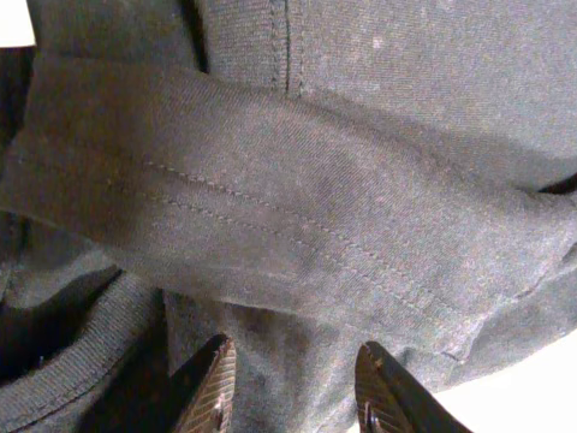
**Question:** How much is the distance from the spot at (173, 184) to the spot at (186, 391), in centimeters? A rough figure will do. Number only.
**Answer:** 5

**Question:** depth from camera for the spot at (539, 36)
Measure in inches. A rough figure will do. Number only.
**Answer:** 5

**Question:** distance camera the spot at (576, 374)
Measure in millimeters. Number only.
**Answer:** 235

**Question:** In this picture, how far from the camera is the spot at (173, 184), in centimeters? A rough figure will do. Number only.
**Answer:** 9

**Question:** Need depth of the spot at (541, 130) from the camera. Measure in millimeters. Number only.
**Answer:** 147

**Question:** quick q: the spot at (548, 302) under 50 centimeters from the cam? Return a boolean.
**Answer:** true

